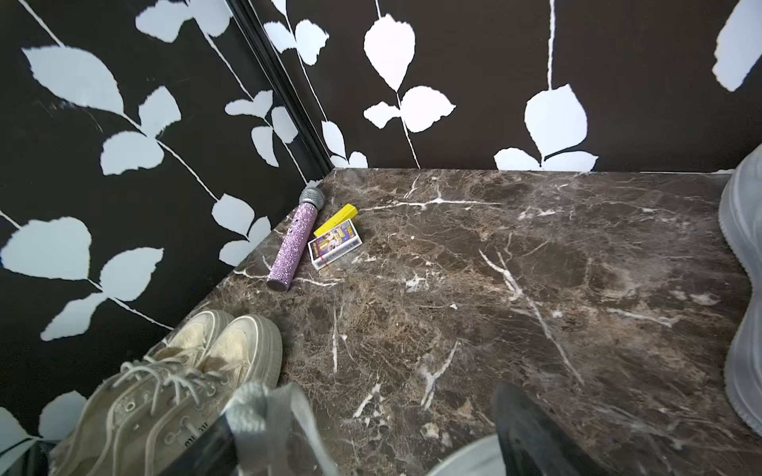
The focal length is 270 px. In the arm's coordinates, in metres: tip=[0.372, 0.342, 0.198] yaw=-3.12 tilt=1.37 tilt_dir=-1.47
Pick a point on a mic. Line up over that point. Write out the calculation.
Mic: pixel (291, 248)
Spot straight below the gripper: below the picture
Gap right in the picture ≈ -0.215 m
Gap up in the picture ≈ 0.318 m
Picture right, in the arm's axes = (cos(yaw), sin(yaw)) = (cos(-3.12), sin(-3.12)) = (-1.000, -0.022)
Picture up, in the arm's axes = (-sin(yaw), cos(yaw)) = (0.022, -1.000)
Move = gap right · picture right + gap up · picture up = -0.215 · (-1.000, -0.022) + 0.318 · (0.022, -1.000) = (0.222, -0.313) m
Goal = tip + move = (0.372, 0.342) + (0.222, -0.313) = (0.594, 0.029) m
Length of the move = √(0.222² + (-0.313)²) = 0.384 m
Lined up already (within 0.02 m)? 0.384 ≥ 0.02, so no
